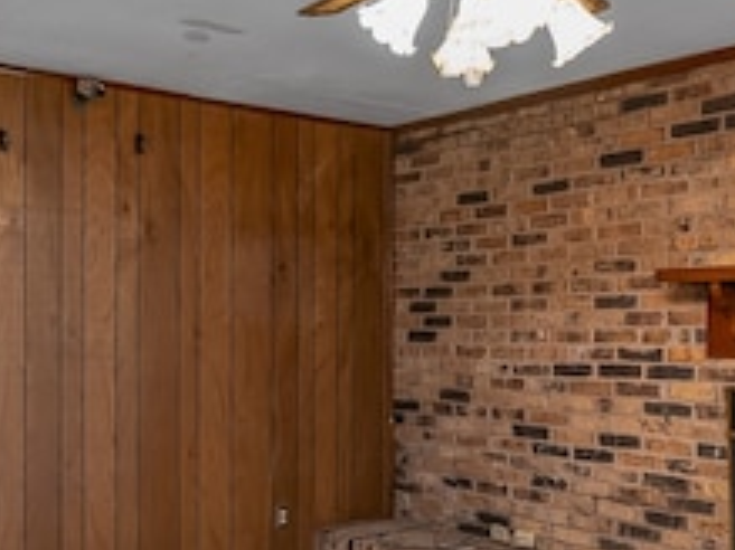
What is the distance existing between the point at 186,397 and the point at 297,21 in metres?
1.85

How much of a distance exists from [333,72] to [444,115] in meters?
0.96

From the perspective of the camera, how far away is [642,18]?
3.49 metres

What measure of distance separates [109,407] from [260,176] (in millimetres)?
1323

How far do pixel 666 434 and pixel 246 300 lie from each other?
2037 millimetres

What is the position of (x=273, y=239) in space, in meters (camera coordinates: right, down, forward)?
(-0.45, -0.15, 4.96)

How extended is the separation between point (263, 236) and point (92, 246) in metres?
0.86

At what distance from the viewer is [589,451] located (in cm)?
427

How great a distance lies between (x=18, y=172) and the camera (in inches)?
167

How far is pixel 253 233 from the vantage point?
4893 millimetres

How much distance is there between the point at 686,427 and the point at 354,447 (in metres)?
1.85

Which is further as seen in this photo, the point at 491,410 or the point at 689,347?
the point at 491,410

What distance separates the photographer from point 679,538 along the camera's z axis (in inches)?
152

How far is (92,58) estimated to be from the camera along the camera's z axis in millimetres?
4092

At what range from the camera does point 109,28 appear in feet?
12.1

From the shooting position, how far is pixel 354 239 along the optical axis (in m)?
5.27

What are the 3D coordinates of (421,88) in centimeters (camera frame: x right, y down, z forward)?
(24, -79, 454)

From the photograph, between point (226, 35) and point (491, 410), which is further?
point (491, 410)

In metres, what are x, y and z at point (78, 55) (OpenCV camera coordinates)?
(-1.10, -0.82, 4.04)

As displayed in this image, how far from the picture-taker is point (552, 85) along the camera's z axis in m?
4.44
